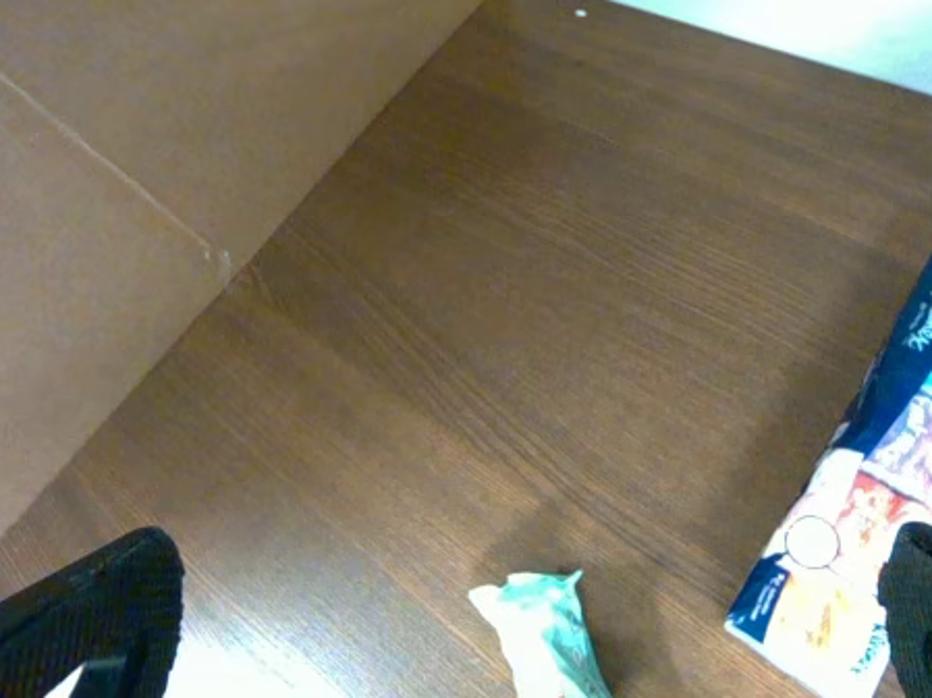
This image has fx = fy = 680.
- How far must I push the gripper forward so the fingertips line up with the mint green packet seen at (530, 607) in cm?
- 19.8 centimetres.
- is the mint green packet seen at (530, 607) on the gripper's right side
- No.
